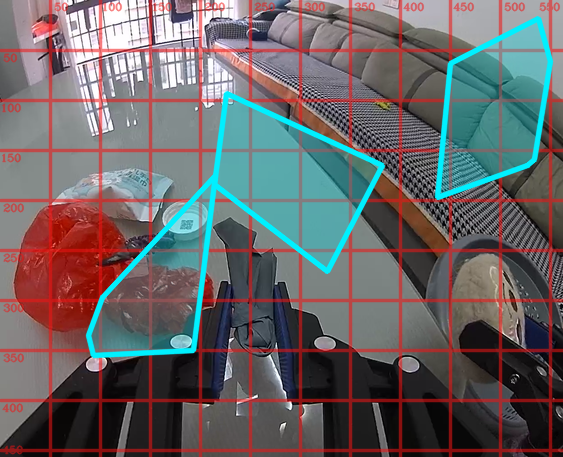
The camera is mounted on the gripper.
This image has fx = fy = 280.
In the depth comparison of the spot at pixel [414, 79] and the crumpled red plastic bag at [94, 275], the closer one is the crumpled red plastic bag at [94, 275].
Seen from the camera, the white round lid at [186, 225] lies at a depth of 224 millimetres.
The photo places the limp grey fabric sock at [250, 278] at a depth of 114 millimetres.
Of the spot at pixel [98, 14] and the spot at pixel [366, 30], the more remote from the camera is the spot at pixel [98, 14].
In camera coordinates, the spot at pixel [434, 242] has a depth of 779 millimetres.
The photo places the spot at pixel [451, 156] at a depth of 981 millimetres.
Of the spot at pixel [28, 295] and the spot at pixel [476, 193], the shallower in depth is the spot at pixel [28, 295].
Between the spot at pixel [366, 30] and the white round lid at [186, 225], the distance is 1991 millimetres.
